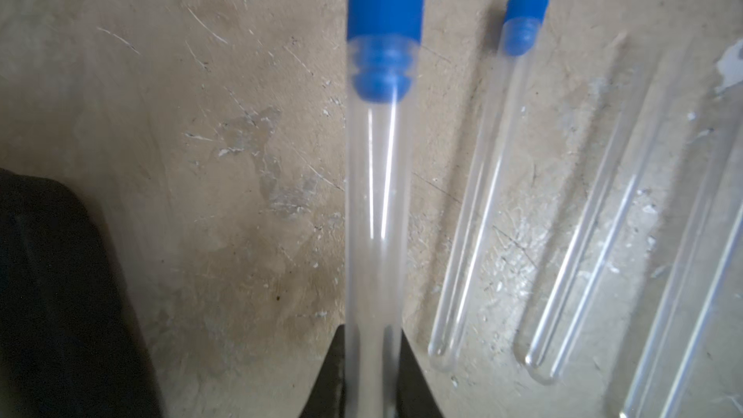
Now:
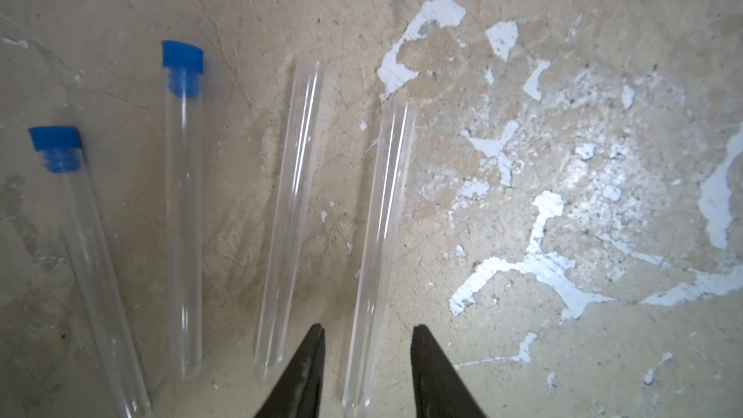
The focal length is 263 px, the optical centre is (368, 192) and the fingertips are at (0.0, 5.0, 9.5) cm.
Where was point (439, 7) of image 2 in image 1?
out of view
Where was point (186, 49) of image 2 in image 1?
[542, 2]
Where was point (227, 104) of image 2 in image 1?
[542, 70]
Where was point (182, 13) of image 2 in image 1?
out of view
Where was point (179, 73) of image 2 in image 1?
[530, 24]
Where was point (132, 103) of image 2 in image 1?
[433, 52]
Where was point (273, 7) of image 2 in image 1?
out of view
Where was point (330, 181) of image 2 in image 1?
[642, 168]
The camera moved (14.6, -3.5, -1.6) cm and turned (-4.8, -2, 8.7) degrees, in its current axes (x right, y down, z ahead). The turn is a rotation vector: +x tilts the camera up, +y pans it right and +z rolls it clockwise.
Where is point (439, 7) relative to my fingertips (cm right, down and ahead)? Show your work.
Match in image 1: out of view, so can't triangulate
Depth ≈ 11.7 cm
Right of the camera ≈ 3.1 cm
Down from the camera ≈ -7.7 cm
Offset = (right, down, depth) - fingertips = (3.1, -7.7, 11.7) - (0.0, 5.0, 9.5) = (3.1, -12.7, 2.2) cm
Between the fingers? no
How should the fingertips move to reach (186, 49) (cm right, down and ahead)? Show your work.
Match in image 1: (542, 2)
Lens distortion: small
Corrected for the turn = (542, 2) rotated by (4.8, 2, -8.7) degrees = (533, -67)
Shift in x = 533 - 186 = 347 px
Pixels from centre = 533 - 368 = 165 px
Depth = (focal length · move right - pixels from centre · move ahead) / shift = (263 · 14.6 - 165 · (-1.6)) / 347 = (3839.8 - (-264)) / 347 = 4103.8 / 347 = 11.8 cm
Right of the camera ≈ -8.2 cm
Down from the camera ≈ -6.0 cm
Offset = (right, down, depth) - fingertips = (-8.2, -6.0, 11.8) - (0.0, 5.0, 9.5) = (-8.2, -11.0, 2.3) cm
Between the fingers? no
